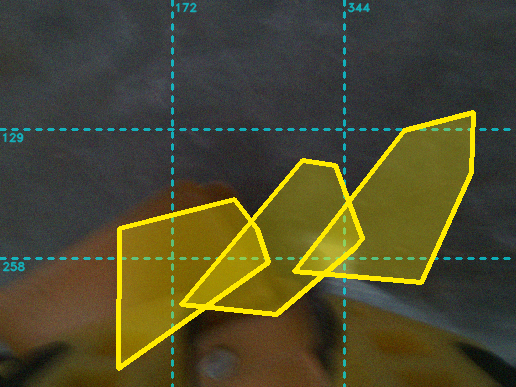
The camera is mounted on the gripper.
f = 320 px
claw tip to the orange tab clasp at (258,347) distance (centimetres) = 1
